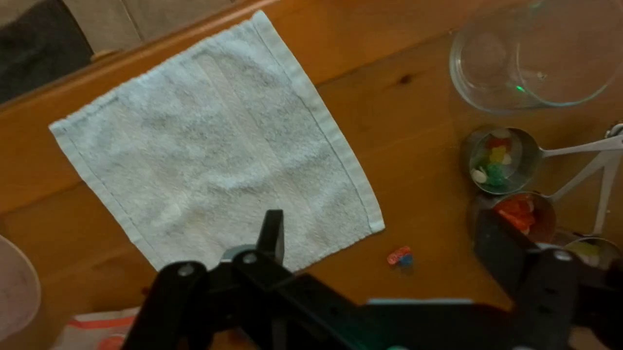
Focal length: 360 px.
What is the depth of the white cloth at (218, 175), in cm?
35.1
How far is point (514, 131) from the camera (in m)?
0.316
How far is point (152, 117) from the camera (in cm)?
32.4
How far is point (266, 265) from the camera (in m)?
0.111
